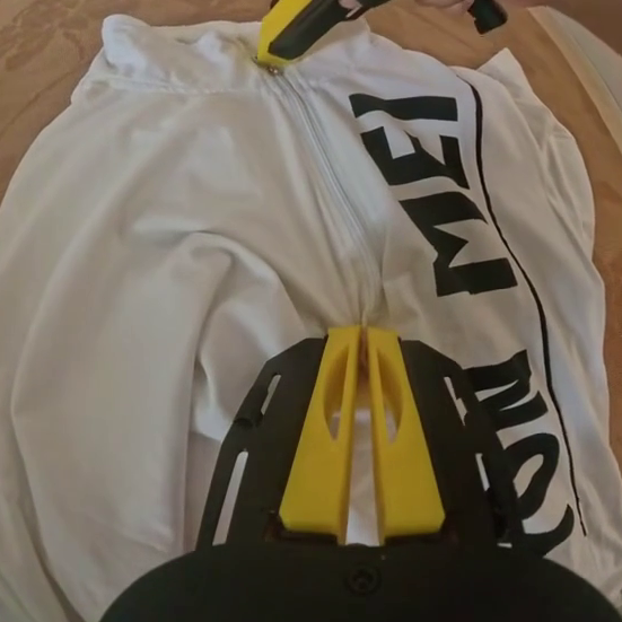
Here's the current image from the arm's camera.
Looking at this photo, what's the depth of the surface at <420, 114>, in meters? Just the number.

0.215

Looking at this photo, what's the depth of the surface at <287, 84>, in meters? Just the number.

0.202

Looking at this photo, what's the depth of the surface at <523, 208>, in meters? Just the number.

0.221

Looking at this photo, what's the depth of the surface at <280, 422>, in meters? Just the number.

0.084

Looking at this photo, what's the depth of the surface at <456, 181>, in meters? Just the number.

0.210

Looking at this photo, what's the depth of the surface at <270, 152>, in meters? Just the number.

0.197

